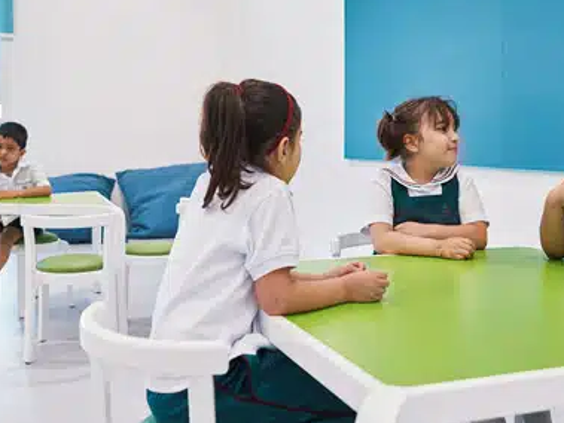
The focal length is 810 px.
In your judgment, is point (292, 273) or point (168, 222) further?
point (168, 222)

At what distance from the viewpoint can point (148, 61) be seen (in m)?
6.48

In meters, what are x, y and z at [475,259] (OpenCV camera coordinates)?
(0.44, 0.11, 1.85)

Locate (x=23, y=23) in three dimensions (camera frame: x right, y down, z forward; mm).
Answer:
(-2010, -1461, 6258)

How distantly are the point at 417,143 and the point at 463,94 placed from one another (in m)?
1.40

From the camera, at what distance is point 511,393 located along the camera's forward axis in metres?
0.93

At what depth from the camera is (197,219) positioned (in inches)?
56.5

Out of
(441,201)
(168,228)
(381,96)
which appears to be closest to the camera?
(441,201)

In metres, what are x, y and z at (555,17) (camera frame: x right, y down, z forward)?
(0.97, -0.69, 2.91)

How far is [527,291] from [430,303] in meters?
0.21

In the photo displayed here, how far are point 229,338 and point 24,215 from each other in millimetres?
2135

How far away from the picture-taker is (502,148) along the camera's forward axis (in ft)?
10.6

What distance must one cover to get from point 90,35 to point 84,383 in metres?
3.96

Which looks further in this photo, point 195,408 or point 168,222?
point 168,222

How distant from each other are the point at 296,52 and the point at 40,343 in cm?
263

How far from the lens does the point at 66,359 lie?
332 cm

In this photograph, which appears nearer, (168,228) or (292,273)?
(292,273)

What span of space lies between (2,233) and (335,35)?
7.13ft

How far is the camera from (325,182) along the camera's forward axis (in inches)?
195

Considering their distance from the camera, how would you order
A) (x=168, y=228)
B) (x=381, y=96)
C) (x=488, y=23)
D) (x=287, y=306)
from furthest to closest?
(x=168, y=228) > (x=381, y=96) > (x=488, y=23) > (x=287, y=306)

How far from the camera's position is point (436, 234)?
206cm

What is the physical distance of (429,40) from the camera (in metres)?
3.73

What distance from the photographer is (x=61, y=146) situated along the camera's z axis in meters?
6.34
